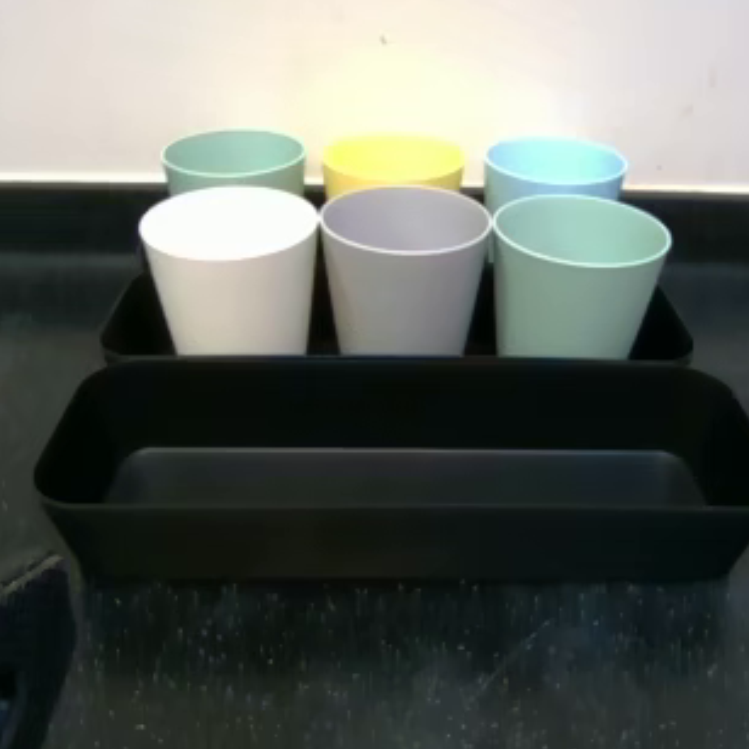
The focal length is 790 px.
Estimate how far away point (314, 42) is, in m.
0.522
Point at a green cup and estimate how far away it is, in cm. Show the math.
Position in the image: (575, 268)
Edge pixels: (495, 274), (658, 279)
Size in the image = sqrt((658 - 495)^2 + (279 - 274)^2) = 163 px
Real size: about 7.7 cm
Depth = focal length * real size / size in the image = 790 * 7.7 / 163 = 37.3 cm
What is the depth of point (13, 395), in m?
0.403
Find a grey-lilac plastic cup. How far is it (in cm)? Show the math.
Position in the image: (385, 300)
Edge pixels: (327, 269), (482, 269)
Size in the image = 482 - 327 = 155 px
Real size: about 7.4 cm
Depth = focal length * real size / size in the image = 790 * 7.4 / 155 = 37.7 cm
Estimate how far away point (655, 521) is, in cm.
28.7
